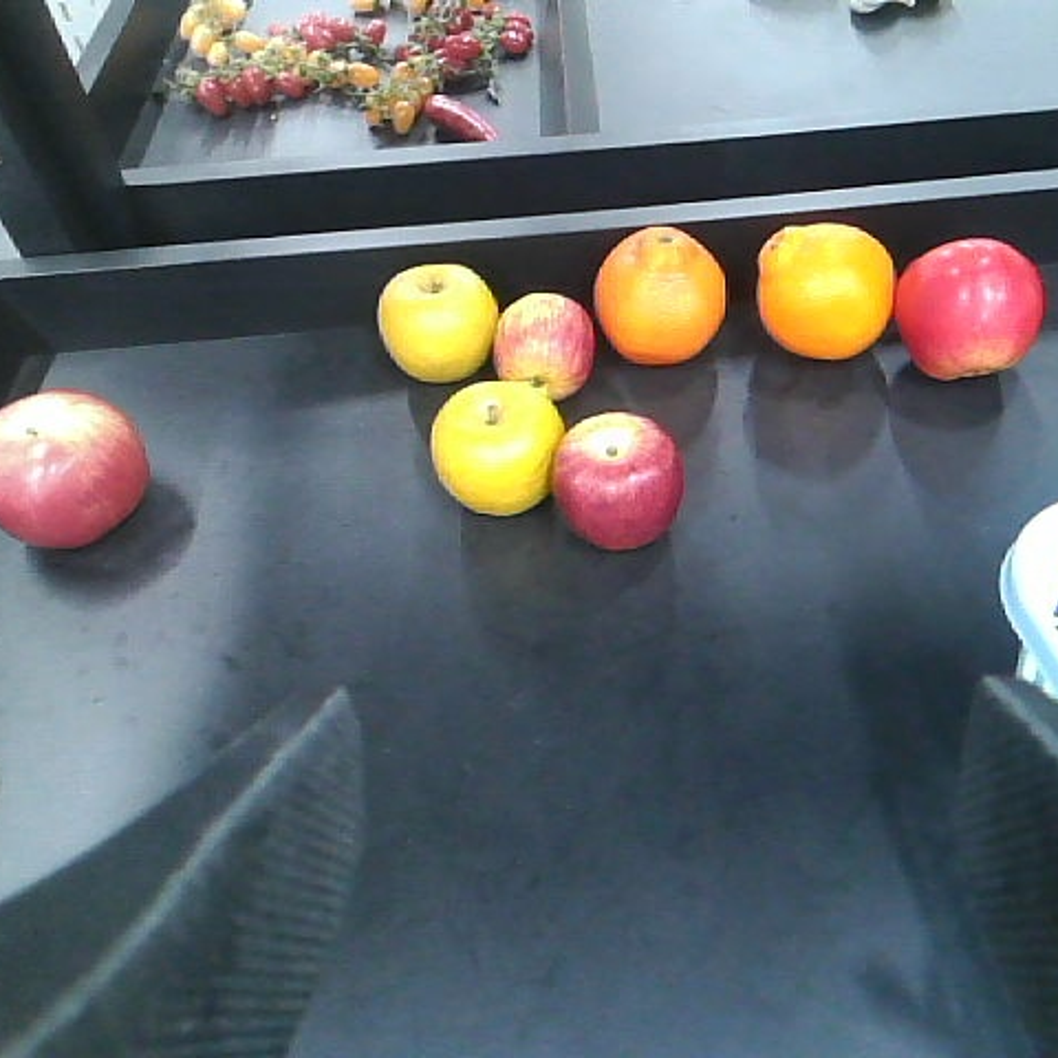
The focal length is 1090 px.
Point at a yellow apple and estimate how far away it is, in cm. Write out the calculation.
Pixel: (437, 314)
Endpoints: (378, 322), (497, 322)
Size in the image = 497 - 378 = 119 px
Physical size ≈ 7.7 cm
Distance = focal length × physical size / size in the image = 1090 × 7.7 / 119 = 70.5 cm
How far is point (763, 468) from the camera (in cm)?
69.0
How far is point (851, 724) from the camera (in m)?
0.565
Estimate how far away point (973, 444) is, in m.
0.699
